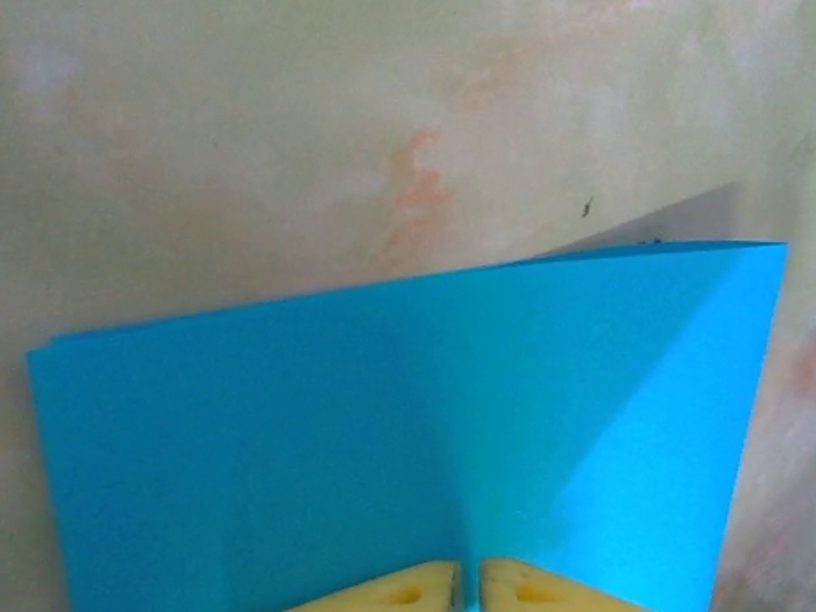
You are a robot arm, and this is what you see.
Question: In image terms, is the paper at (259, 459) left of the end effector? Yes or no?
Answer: Yes

